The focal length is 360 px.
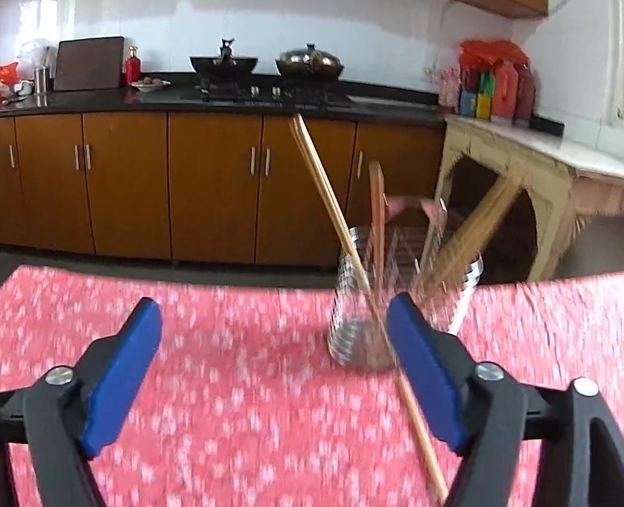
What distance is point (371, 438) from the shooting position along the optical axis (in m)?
0.308

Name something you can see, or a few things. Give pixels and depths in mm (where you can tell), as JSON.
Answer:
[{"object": "wire utensil holder", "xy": [364, 345]}, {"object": "red floral tabletop", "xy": [217, 412], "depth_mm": 314}]

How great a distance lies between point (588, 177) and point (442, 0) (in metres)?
1.584

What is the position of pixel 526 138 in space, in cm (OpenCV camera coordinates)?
(77.7, -37.9, 109.8)

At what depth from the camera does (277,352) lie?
1.308 feet

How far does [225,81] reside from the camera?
4.760ft

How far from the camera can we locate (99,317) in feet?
1.271

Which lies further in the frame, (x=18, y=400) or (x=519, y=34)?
(x=519, y=34)

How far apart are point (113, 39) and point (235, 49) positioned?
682 millimetres

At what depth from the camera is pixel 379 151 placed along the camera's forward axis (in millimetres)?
1480

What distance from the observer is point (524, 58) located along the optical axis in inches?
66.32

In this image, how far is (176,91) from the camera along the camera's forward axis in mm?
1494

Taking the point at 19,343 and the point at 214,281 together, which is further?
the point at 214,281

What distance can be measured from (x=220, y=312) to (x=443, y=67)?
2059mm

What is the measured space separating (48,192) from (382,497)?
5.609ft

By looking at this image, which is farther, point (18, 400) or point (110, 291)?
point (110, 291)

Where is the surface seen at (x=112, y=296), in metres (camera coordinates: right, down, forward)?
(-0.260, 0.063, 0.429)

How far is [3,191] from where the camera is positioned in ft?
4.198
